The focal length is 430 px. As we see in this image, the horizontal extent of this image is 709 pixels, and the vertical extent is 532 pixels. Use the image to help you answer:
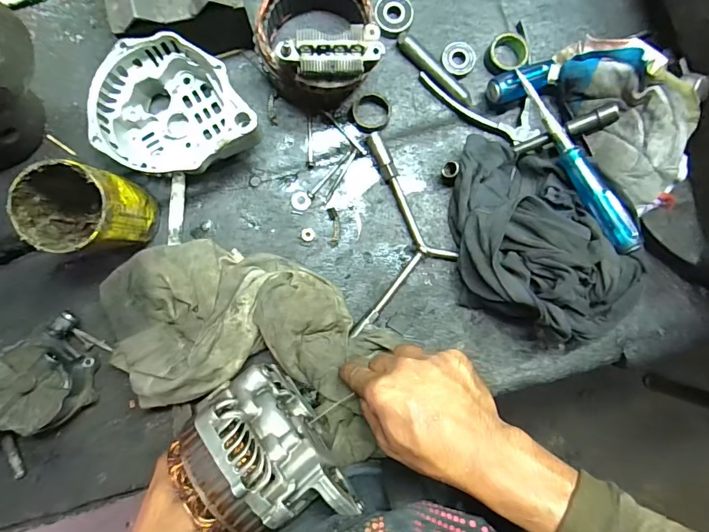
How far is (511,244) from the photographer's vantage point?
40.6cm

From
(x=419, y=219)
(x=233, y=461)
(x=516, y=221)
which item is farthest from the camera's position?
(x=419, y=219)

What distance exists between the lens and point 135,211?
391 millimetres

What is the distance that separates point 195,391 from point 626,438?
4.426 ft

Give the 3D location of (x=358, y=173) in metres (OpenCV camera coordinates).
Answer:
(0.004, -0.099, 0.457)

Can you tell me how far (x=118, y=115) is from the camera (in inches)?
15.93

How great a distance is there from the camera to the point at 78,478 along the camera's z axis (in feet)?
1.474

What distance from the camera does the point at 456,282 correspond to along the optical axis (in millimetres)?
455

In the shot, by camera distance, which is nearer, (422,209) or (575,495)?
(575,495)

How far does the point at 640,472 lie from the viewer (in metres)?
1.317

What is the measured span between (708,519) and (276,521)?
1.680m

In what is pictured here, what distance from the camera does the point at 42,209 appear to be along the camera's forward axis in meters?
0.366

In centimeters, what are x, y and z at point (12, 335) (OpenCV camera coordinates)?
(-35.5, 7.2, 43.8)

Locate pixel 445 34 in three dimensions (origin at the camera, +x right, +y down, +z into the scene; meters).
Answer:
(0.098, -0.250, 0.461)

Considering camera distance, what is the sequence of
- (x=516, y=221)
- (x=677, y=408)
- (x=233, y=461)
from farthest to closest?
(x=677, y=408)
(x=516, y=221)
(x=233, y=461)

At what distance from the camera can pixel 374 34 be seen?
0.367m

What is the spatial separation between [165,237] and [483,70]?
38.2 centimetres

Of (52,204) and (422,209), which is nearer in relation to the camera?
(52,204)

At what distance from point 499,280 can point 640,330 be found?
190 mm

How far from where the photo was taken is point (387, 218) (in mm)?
459

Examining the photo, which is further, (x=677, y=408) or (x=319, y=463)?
(x=677, y=408)

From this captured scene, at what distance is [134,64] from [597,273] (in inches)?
18.28

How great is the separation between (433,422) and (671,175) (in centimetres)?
29.3
